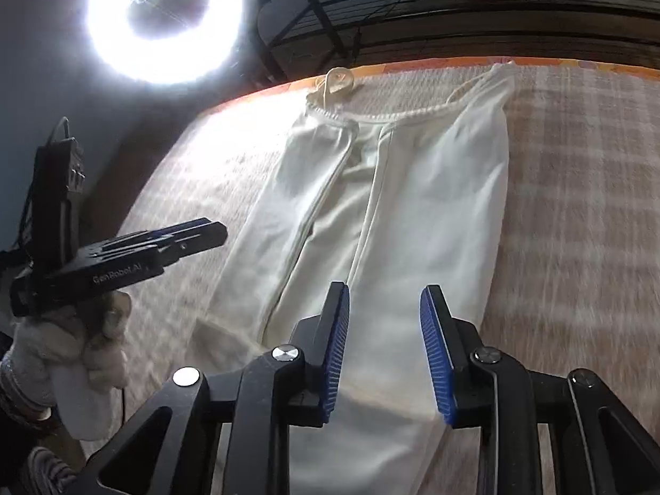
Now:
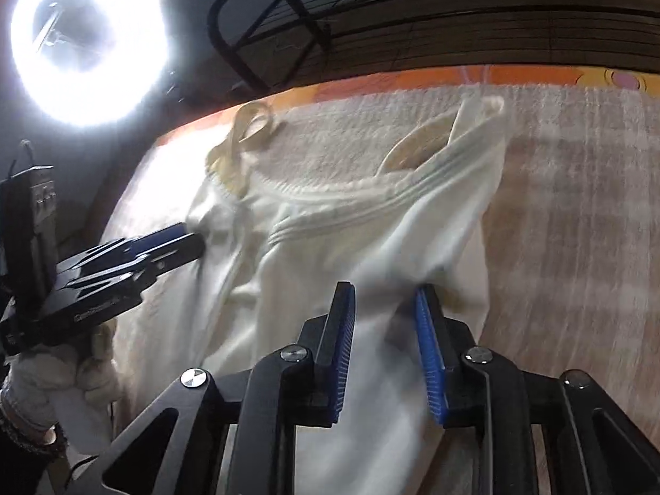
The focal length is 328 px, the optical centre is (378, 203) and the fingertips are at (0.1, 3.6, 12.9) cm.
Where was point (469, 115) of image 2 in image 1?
[501, 71]
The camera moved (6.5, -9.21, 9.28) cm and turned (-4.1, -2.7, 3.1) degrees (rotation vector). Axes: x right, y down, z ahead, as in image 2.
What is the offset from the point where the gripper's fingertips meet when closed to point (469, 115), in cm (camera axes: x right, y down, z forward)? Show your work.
Same point in image 1: (501, 71)
Lens distortion: too large to triangulate
Depth by eye: about 13.8 cm
Right of the camera: about 4.0 cm
Down from the camera: about -3.9 cm
From the fingertips = (right, down, depth) - fingertips = (4.0, -3.9, 13.8) - (0.1, 3.6, 12.9) = (3.9, -7.5, 0.9) cm
Between the fingers? no
